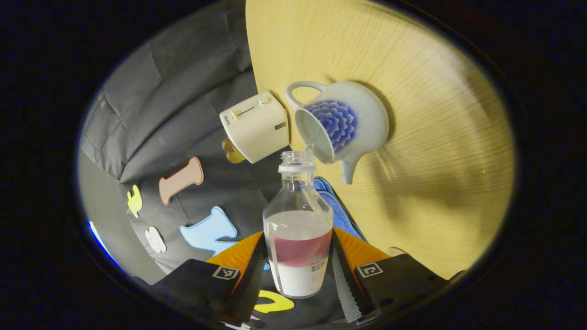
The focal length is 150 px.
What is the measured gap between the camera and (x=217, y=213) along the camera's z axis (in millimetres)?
513

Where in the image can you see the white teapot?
(348,126)

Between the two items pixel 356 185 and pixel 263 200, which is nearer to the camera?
pixel 356 185

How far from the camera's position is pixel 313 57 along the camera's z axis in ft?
0.405

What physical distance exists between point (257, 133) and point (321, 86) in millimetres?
243

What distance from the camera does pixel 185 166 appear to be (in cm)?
54.5

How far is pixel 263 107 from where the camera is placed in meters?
0.316

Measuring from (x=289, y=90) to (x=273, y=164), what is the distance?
464 millimetres

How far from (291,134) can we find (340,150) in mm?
372

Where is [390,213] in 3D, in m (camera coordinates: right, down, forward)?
(0.163, 0.087, 0.194)

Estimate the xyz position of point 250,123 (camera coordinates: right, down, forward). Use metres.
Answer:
(-0.099, -0.117, 0.315)

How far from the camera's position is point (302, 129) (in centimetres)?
13.9

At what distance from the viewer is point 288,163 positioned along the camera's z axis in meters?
0.113

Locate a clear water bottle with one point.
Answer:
[298,238]

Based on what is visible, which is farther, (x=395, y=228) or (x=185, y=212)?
(x=185, y=212)

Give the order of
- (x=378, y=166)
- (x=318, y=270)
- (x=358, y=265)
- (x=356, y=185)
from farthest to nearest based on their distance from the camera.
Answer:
(x=356, y=185), (x=378, y=166), (x=318, y=270), (x=358, y=265)

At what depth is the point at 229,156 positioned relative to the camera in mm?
418

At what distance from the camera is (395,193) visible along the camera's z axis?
16.2 centimetres

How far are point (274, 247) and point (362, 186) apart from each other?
0.205m
